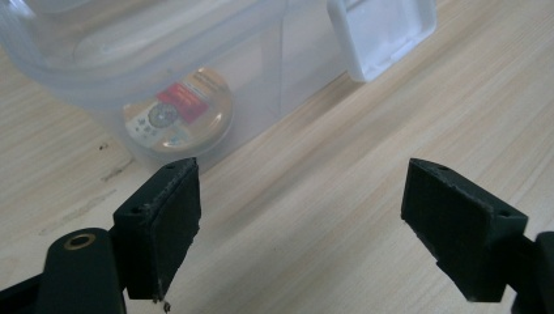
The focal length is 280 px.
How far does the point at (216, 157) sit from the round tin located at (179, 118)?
3.6 centimetres

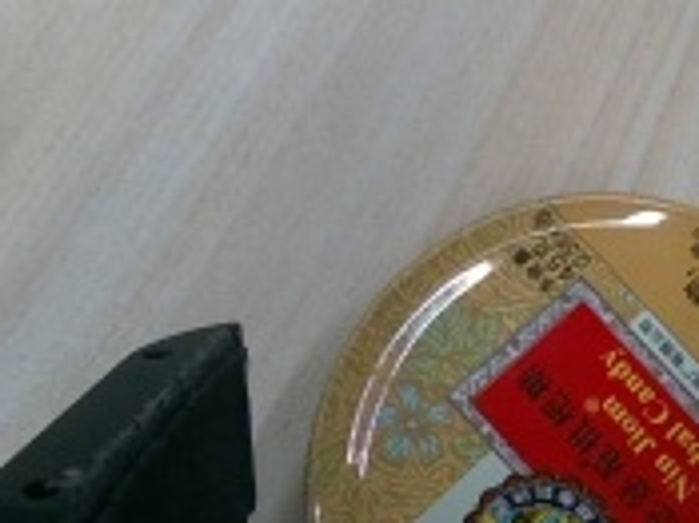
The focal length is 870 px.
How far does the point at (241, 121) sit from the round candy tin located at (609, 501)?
7.8 centimetres

